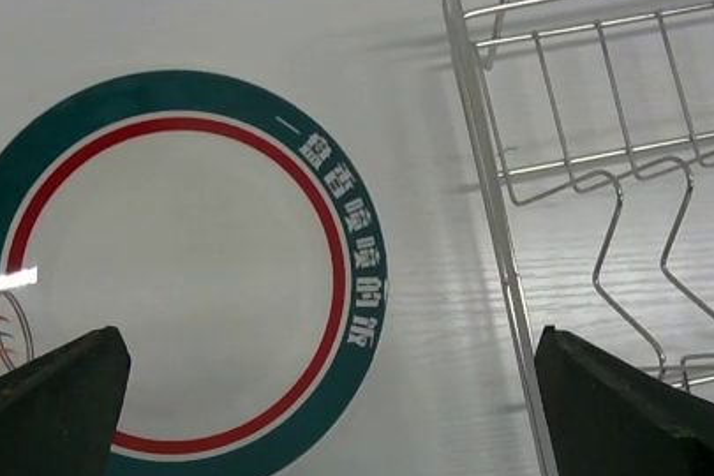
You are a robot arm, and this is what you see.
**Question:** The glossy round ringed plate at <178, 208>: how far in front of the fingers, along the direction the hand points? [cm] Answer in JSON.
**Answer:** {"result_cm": 15.2}

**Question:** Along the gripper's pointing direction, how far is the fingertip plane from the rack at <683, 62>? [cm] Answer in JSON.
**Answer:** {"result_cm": 21.6}

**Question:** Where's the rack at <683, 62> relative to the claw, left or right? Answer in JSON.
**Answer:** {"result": "right"}

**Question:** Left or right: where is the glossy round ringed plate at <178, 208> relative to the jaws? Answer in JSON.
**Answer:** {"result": "left"}

